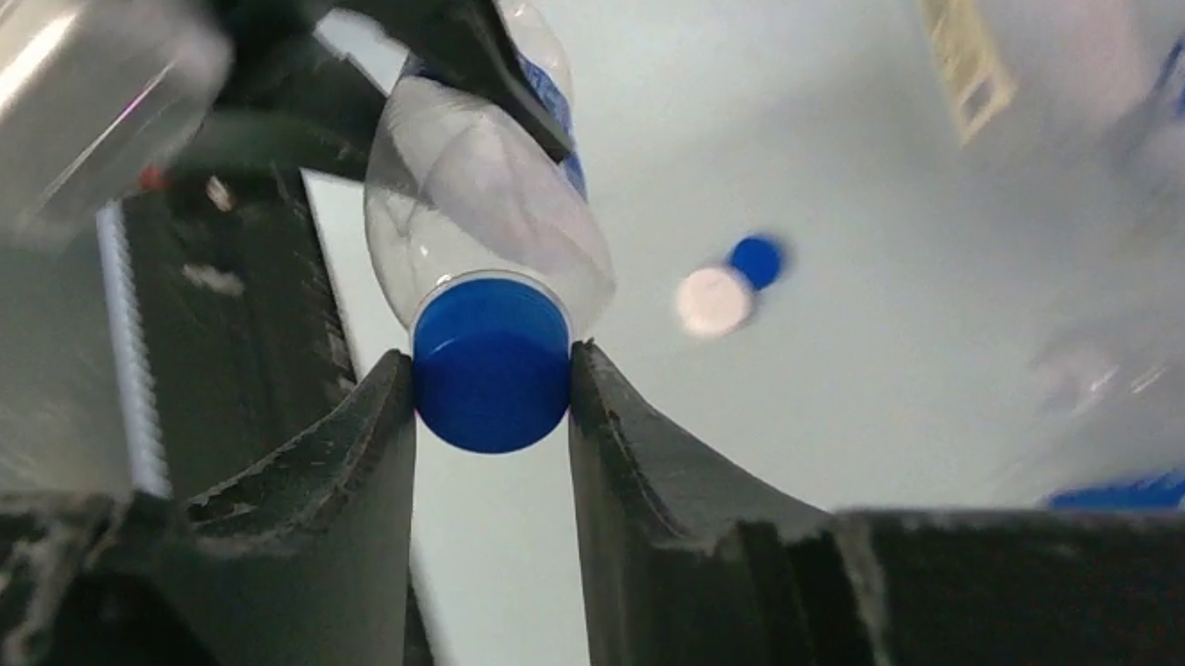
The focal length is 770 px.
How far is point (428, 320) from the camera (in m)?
0.14
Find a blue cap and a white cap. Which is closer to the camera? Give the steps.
Blue cap: pixel (494, 366), depth ≈ 13.5 cm
White cap: pixel (714, 299), depth ≈ 44.3 cm
Compare the depths: 13.5 < 44.3
Closer to the camera: blue cap
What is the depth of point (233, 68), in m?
0.16
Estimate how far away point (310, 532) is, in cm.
7.0
